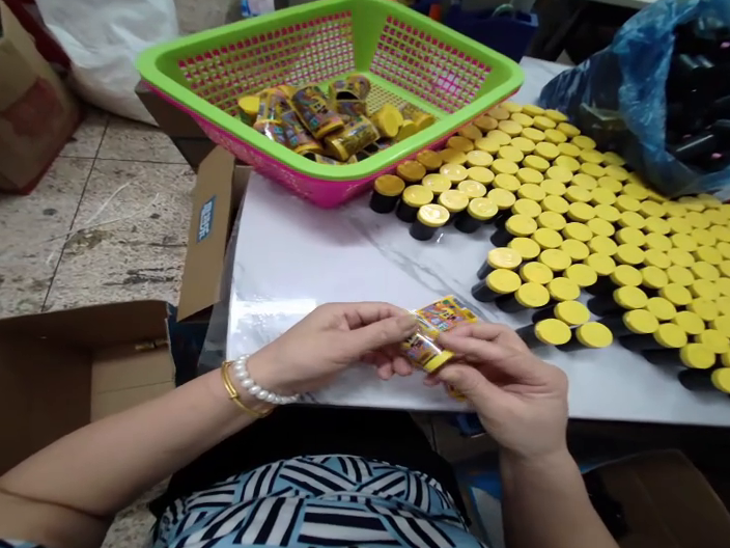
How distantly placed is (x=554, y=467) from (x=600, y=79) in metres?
0.57

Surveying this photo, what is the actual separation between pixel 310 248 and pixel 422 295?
13.3cm

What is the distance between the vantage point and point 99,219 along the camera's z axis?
1151 millimetres

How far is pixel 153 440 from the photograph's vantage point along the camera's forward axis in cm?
21.3

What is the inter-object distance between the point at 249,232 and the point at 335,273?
0.350 ft

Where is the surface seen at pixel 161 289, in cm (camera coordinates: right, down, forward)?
(-63.1, 6.9, 103.6)

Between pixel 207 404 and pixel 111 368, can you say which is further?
pixel 111 368

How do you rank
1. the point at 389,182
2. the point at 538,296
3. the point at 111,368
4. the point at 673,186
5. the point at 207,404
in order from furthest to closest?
the point at 111,368, the point at 673,186, the point at 389,182, the point at 538,296, the point at 207,404

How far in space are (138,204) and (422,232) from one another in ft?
3.88

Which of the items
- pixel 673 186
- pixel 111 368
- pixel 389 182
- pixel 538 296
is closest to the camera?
pixel 538 296

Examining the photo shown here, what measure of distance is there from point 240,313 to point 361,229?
176 millimetres

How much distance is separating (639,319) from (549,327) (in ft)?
0.34

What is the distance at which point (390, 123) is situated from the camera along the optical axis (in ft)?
1.30

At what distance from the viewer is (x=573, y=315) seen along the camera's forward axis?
12.48 inches

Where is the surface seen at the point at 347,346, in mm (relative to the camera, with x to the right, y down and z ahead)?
(-12, 64, 215)

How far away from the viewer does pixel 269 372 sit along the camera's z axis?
21.6 centimetres

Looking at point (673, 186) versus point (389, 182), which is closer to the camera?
point (389, 182)

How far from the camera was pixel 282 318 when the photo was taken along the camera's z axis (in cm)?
31.3

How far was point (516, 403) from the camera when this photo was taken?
0.21 metres

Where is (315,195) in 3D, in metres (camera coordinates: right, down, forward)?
(-0.053, -0.107, 0.372)

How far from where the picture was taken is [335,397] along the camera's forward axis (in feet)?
0.91

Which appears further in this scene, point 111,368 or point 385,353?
point 111,368

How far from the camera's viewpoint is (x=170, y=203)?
3.939 ft
